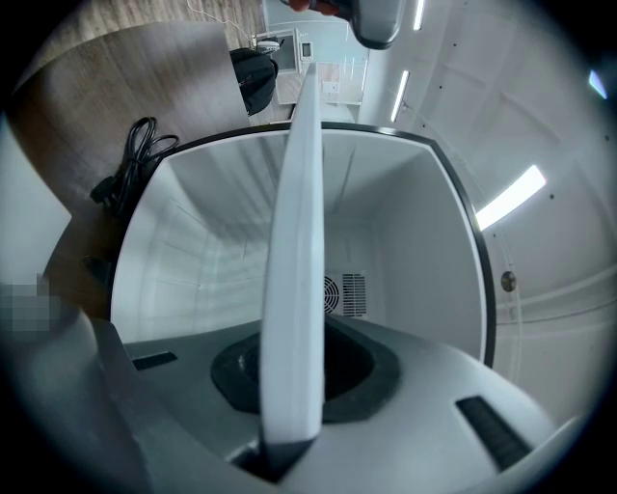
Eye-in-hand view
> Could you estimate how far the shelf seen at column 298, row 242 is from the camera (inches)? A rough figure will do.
Estimated at 3 in.
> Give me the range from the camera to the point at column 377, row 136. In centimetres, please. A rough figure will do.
I'd say 14 cm.
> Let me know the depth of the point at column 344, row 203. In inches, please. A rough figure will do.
I'd estimate 10 in.
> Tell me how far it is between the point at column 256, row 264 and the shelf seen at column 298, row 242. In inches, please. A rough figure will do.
It's about 10 in.
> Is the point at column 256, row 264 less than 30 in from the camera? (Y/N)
Y.
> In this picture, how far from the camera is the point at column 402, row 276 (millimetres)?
Maybe 222 mm.
